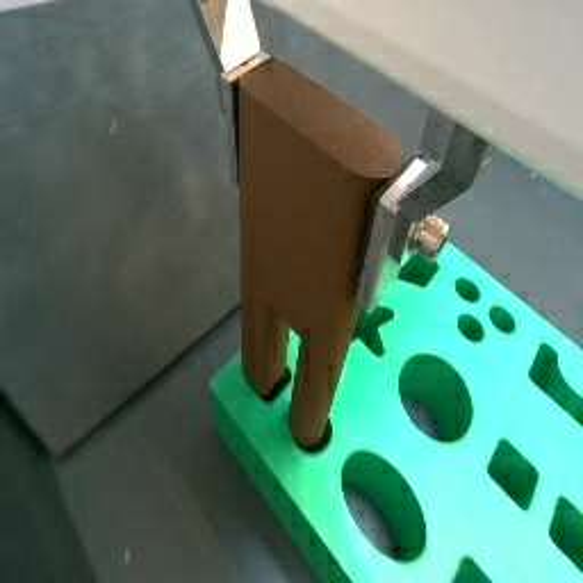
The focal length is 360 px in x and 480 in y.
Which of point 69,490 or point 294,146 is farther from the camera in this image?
point 69,490

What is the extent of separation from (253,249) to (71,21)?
7.82 inches

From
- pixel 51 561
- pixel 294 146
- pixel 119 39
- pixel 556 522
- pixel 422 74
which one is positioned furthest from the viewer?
pixel 119 39

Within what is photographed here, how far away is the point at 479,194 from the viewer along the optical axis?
1.548ft

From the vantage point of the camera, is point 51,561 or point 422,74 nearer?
point 422,74

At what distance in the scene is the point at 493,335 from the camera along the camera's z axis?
0.286m

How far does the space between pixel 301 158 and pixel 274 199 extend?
0.023 meters

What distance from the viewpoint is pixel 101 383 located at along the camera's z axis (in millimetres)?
266

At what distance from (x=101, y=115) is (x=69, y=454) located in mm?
187

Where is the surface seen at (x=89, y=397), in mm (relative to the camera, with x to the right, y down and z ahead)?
(-144, 57, 262)

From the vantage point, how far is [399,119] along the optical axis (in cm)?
50.7

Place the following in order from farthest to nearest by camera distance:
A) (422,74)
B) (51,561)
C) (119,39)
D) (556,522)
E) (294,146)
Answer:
(119,39) → (556,522) → (51,561) → (294,146) → (422,74)

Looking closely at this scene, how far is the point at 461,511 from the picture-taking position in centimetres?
21.5

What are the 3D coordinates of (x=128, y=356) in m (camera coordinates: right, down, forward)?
(-0.121, 0.036, 0.276)

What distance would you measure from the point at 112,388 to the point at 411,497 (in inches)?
8.67

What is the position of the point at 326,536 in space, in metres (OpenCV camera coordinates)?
(0.024, 0.103, 0.202)

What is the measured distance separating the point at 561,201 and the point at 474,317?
0.308 m

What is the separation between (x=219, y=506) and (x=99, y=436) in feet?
0.331

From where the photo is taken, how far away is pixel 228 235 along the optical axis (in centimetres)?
32.3

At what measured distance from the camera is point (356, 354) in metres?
0.264

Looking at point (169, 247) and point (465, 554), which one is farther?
point (169, 247)

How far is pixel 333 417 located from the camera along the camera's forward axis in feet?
0.780

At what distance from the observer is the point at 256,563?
0.235m
